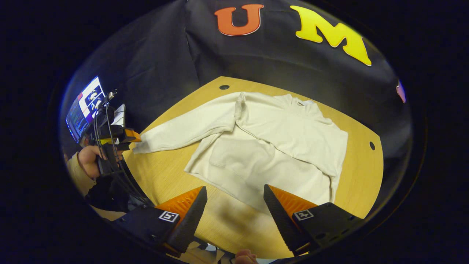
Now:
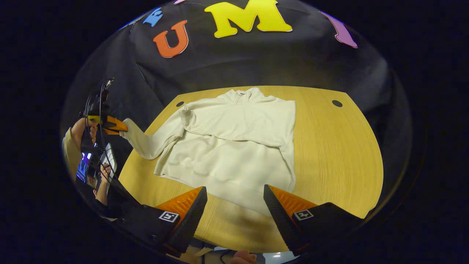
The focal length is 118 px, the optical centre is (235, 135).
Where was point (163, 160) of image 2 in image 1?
[199, 155]
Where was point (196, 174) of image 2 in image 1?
[247, 186]
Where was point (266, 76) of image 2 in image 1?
[327, 95]
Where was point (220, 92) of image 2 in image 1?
[274, 92]
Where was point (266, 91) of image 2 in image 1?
[323, 111]
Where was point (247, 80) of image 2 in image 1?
[308, 90]
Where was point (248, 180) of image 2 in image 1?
hidden
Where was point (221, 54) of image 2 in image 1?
[295, 55]
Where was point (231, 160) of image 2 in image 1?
[291, 180]
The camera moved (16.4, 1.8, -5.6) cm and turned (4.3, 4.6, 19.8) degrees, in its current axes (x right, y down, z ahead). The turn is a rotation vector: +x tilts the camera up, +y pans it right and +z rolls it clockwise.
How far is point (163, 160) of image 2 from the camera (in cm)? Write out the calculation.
Same point in image 1: (199, 155)
Lens distortion: too large to triangulate
Depth ≈ 35.2 cm
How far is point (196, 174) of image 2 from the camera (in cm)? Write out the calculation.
Same point in image 1: (247, 186)
Lens distortion: too large to triangulate
Depth ≈ 29.8 cm
